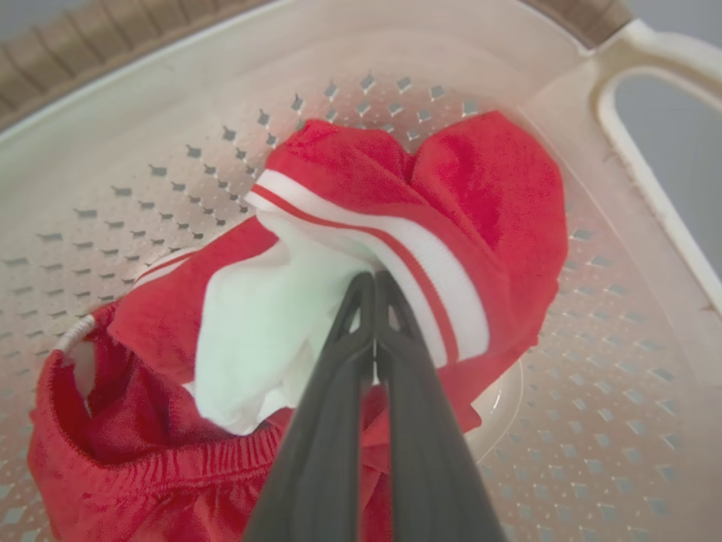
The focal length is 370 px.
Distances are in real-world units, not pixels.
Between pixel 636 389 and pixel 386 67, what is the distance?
0.578 feet

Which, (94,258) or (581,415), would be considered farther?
(581,415)

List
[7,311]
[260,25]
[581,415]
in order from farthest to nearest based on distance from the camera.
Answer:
[581,415] → [7,311] → [260,25]

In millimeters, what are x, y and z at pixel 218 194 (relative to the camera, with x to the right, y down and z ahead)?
(-57, -31, 152)

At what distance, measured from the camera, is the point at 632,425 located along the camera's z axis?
0.548 feet

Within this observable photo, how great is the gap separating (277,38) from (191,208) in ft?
0.253

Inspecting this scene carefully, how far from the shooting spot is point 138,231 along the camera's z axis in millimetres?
145

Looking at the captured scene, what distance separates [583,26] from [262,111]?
0.101 m

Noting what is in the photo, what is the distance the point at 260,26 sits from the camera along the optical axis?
0.096 meters

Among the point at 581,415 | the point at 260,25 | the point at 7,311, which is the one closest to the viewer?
the point at 260,25

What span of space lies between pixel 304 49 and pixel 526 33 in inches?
2.65

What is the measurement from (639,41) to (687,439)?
15.2 centimetres

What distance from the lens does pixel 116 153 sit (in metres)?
0.109

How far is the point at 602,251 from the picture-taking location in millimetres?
147

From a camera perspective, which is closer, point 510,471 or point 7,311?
point 7,311

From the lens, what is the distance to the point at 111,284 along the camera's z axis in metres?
0.162

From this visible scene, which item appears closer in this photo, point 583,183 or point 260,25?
point 260,25

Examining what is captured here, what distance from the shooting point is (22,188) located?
0.101 meters

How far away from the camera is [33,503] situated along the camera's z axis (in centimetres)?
17.0

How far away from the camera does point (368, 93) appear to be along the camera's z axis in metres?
0.135

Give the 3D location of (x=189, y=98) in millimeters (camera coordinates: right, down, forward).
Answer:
(-48, -49, 106)

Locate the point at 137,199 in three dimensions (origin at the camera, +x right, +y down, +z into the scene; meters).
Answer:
(-0.076, -0.024, 0.130)

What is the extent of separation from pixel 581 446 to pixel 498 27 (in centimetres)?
19.9
